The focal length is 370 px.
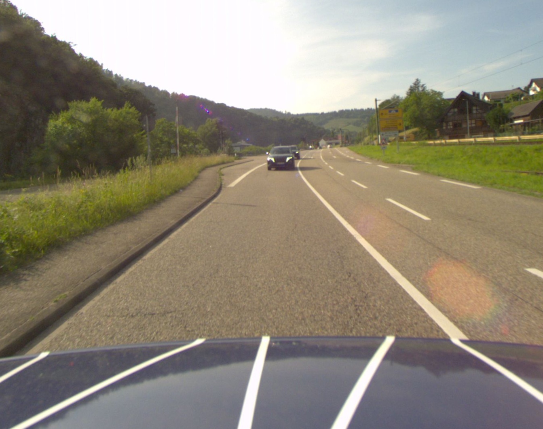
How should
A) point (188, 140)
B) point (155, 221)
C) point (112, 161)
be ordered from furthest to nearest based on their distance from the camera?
point (188, 140)
point (112, 161)
point (155, 221)

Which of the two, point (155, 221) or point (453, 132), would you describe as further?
point (453, 132)

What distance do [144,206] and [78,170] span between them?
26428mm

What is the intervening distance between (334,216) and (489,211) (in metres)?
3.70

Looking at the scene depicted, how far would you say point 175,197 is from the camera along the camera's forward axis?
40.8 ft

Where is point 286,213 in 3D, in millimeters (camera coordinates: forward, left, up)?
(9514, -371, 58)

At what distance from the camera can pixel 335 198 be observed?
1184 centimetres

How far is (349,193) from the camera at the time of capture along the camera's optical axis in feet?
42.0

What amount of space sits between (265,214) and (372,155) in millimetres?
34445

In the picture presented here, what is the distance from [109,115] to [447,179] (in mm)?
28867

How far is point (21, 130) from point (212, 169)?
69.1m

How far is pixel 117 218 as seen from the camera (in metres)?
8.18

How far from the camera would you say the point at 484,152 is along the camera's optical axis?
2283 centimetres

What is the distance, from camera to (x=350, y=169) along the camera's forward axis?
25.0 m

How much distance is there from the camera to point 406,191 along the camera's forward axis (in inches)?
516

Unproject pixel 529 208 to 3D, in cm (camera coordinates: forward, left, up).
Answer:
(918, -629, 19)

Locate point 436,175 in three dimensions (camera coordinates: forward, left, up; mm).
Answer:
(17499, -7828, 1914)

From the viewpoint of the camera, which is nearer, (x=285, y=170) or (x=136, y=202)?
(x=136, y=202)

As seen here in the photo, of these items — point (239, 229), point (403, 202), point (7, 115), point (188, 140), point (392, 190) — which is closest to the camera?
point (239, 229)

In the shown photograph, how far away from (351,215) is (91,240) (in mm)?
5658

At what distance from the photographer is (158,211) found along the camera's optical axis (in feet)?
32.1

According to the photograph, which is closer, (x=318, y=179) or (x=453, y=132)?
(x=318, y=179)

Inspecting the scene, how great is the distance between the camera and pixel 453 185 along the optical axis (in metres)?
14.1
